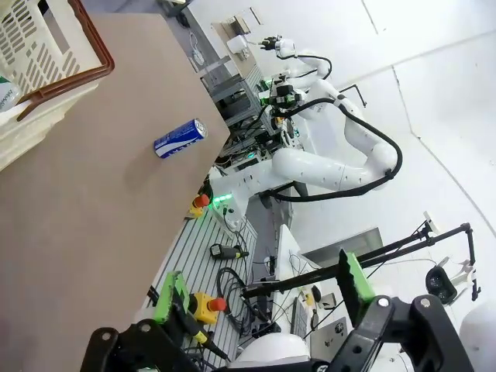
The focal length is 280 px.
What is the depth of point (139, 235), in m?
0.53
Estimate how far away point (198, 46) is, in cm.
383.9
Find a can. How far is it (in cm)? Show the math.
Position in the image: (178, 139)
Edge pixels: (175, 129), (184, 148)
Apparent span = √((184 − 175)² + (148 − 129)²) = 21 px
Real span ≈ 5.1 cm
Depth = focal length × real span / apparent span = 280 × 5.1 / 21 = 68.0 cm
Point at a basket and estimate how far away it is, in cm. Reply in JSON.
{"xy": [46, 53], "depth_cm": 28.8}
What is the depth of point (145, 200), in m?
0.58
